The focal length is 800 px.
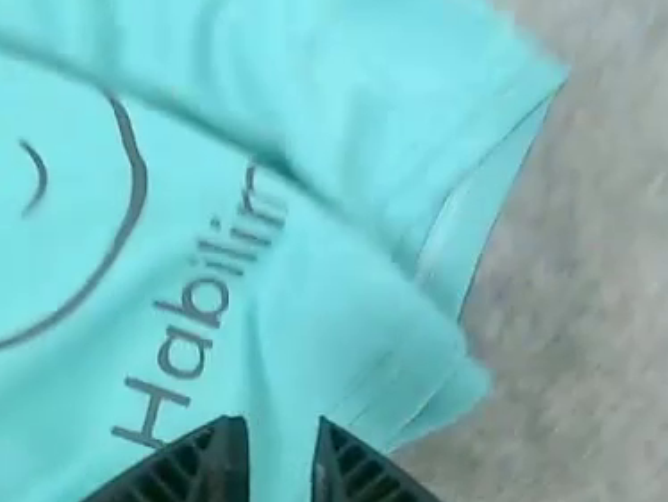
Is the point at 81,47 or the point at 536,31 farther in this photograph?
the point at 536,31

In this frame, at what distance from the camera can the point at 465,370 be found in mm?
241

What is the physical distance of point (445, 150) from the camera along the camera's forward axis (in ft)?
0.79

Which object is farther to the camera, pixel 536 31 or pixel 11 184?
pixel 536 31

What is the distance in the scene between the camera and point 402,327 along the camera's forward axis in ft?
0.75

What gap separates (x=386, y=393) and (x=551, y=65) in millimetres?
111

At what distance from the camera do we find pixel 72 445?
20.8 centimetres

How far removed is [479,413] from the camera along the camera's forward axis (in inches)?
9.79

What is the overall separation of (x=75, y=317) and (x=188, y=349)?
0.03 metres

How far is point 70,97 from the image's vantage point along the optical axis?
0.21 m

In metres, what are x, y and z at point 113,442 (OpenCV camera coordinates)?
(-0.059, 0.051, 0.211)

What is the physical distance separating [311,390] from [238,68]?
0.09 meters

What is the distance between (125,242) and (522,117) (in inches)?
4.88

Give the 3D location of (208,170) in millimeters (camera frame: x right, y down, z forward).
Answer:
(-34, -22, 219)

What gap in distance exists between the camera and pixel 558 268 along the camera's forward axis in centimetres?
25.6

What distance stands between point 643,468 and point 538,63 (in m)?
0.14

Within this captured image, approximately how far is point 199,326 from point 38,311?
42mm

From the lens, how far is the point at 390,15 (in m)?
0.24

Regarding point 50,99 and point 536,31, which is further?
point 536,31

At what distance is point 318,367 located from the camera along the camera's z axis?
22.6 centimetres

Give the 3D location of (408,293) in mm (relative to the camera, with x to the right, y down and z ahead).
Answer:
(21, 12, 230)
